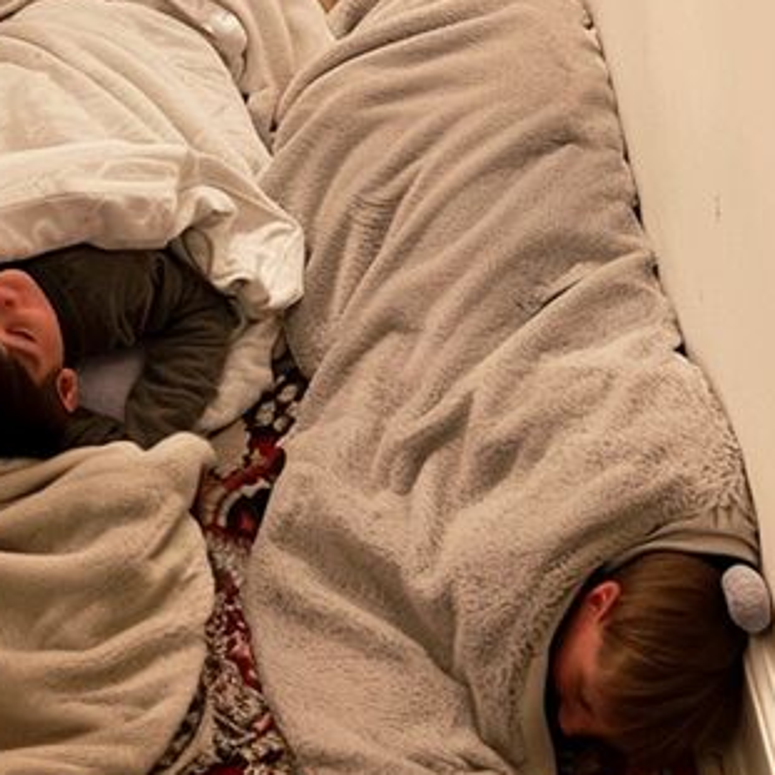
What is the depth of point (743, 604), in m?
1.50
